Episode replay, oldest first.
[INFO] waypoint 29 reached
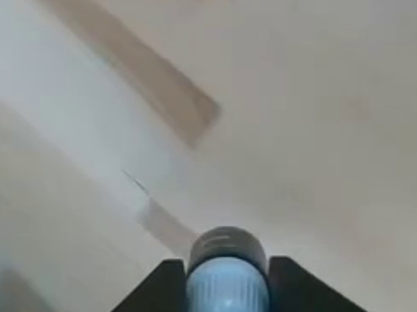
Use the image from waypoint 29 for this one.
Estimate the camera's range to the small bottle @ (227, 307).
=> Approximately 92 millimetres
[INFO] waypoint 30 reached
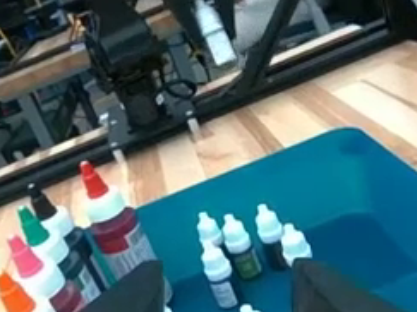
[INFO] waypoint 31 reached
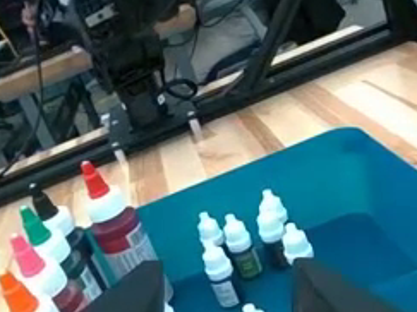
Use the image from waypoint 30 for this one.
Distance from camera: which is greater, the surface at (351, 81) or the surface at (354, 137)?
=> The surface at (351, 81)
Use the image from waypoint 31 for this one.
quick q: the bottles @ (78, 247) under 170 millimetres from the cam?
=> No
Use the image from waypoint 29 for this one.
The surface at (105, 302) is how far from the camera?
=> Approximately 172 millimetres
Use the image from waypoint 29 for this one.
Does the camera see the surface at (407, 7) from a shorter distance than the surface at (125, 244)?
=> Yes
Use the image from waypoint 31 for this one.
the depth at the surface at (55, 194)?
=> Approximately 715 millimetres
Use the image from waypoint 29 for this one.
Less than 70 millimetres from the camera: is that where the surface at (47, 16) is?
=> No
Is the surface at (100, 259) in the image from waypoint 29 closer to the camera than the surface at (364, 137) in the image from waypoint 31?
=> Yes
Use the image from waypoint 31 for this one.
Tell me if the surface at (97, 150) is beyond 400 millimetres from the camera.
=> Yes
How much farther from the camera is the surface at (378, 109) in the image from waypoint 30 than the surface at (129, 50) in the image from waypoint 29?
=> 442 millimetres
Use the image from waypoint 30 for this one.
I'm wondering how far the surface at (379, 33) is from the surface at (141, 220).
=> Approximately 519 millimetres
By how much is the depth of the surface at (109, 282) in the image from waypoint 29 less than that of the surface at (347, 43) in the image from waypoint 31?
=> 636 millimetres
